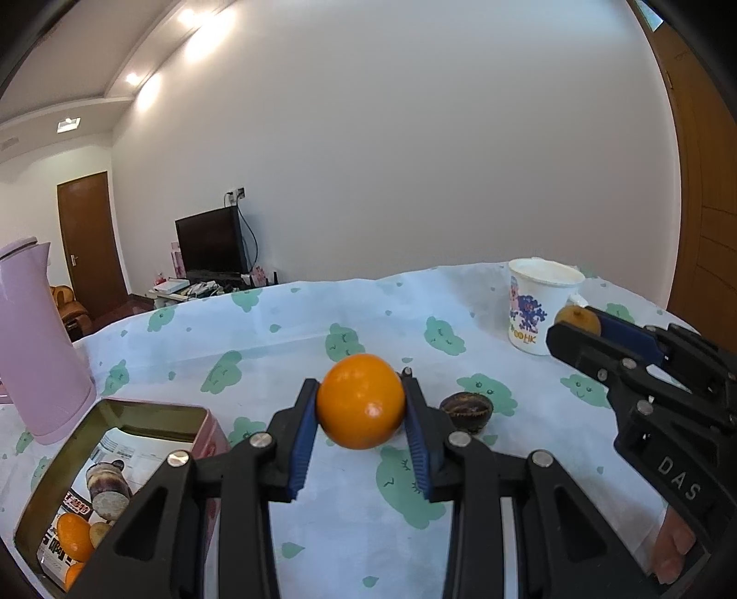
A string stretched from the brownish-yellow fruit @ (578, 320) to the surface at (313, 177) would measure 146 cm.
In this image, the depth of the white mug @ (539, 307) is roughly 26 cm.
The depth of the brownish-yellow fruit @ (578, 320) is 11 cm.
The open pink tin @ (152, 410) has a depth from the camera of 18 cm.
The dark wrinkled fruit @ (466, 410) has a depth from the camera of 19 cm.
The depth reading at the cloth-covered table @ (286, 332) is 33 cm.
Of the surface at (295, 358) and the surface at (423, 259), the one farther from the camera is the surface at (423, 259).
